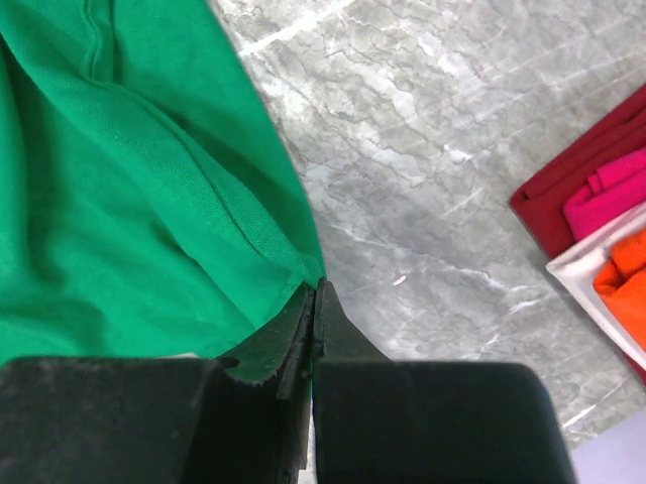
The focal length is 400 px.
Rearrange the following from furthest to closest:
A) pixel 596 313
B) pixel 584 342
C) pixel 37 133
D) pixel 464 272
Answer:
pixel 584 342 → pixel 464 272 → pixel 596 313 → pixel 37 133

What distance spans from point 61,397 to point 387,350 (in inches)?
10.32

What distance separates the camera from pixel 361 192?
22.3 centimetres

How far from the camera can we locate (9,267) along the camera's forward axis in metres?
0.194

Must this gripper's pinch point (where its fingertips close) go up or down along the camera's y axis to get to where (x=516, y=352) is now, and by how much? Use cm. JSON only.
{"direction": "down", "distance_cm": 6.5}

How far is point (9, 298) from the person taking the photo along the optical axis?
0.205 metres

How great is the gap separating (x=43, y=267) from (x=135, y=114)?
9.9 cm

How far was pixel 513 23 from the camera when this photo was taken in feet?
0.624

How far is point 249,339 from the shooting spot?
0.295 feet

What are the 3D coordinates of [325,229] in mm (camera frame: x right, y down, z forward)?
(-3, -6, 232)

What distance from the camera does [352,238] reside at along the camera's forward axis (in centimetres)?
23.6

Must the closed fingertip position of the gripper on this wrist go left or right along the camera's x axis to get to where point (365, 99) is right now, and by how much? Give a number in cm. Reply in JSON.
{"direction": "right", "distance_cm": 2.3}

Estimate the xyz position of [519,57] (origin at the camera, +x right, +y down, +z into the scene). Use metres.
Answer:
(0.095, -0.092, 0.198)

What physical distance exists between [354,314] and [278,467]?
19.7cm

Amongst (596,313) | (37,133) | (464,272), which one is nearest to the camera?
(37,133)

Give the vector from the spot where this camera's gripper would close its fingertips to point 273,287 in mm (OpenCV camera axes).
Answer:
(-25, 7, 62)

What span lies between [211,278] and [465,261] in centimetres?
15.5

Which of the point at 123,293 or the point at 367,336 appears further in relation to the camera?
the point at 367,336

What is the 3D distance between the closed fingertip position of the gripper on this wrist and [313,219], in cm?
8.2

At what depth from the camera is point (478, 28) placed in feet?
0.624

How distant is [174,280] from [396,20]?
181 mm

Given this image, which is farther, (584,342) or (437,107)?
(584,342)

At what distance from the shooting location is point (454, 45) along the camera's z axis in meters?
0.193

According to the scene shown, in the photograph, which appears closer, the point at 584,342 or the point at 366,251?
the point at 366,251

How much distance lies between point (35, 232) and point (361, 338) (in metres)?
0.194

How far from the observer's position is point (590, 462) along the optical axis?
1.180ft

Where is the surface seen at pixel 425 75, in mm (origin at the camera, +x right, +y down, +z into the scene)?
(47, -83, 198)
